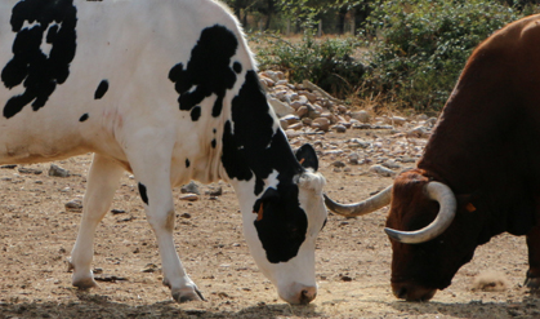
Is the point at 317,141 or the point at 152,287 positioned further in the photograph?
the point at 317,141

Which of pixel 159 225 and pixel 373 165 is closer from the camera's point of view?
pixel 159 225

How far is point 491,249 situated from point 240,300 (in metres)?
2.74

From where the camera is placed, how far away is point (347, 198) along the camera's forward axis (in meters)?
10.8

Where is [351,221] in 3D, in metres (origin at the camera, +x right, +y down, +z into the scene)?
(0.77, 0.58, 9.90)

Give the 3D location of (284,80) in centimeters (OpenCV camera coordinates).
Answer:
(24, -131, 1734)

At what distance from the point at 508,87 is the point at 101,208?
2.92 m

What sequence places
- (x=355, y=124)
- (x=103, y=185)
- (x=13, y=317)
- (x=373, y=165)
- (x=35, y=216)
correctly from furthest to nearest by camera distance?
(x=355, y=124), (x=373, y=165), (x=35, y=216), (x=103, y=185), (x=13, y=317)

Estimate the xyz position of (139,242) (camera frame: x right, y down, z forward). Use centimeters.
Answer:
(-109, 69, 885)

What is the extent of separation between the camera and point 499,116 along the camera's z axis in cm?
688

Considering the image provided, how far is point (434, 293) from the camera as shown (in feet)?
22.9

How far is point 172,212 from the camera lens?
6925mm

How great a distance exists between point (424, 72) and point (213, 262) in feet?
30.4

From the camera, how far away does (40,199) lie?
411 inches

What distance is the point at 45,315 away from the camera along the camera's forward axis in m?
6.26

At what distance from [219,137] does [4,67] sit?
1.49 m

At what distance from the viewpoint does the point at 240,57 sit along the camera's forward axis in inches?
281

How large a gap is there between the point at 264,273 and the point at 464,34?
11217mm

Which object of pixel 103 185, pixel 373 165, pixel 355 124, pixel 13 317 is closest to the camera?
pixel 13 317

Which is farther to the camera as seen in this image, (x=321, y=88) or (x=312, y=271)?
(x=321, y=88)

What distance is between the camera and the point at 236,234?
9251 millimetres

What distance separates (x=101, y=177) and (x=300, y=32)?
14.1 metres

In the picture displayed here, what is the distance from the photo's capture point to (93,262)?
316 inches
